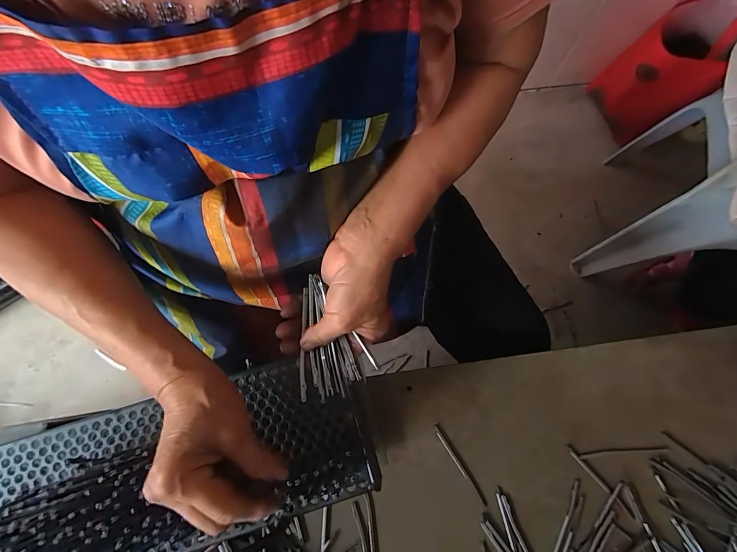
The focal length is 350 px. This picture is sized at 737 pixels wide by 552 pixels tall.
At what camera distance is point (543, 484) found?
1.372ft

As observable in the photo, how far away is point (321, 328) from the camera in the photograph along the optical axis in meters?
0.300

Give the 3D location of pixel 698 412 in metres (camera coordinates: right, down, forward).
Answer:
(0.401, 0.166, 0.424)

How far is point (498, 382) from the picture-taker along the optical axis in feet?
1.418

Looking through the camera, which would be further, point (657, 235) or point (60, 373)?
point (60, 373)

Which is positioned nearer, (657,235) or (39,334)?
(657,235)

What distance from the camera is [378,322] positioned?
0.309 m

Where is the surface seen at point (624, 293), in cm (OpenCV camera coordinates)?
(67.7, 4.6, 92.2)

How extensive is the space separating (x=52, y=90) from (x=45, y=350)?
1153 millimetres

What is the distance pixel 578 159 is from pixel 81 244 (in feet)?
3.902

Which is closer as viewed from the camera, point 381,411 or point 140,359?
point 140,359

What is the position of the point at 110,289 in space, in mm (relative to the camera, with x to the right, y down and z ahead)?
(-206, 11, 279)

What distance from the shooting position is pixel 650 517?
41.2cm

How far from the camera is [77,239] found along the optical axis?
28.1cm

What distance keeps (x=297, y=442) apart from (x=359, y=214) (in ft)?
0.757

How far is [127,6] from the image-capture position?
0.463 feet

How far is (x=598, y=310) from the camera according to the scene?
0.965 m

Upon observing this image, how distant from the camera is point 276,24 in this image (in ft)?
0.478

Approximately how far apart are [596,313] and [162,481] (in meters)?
1.064

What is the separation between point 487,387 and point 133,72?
1.435 feet

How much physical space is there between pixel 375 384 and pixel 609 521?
314mm

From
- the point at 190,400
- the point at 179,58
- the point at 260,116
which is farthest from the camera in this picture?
the point at 190,400

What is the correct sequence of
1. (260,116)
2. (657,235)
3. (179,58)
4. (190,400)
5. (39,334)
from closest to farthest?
(179,58) → (260,116) → (190,400) → (657,235) → (39,334)
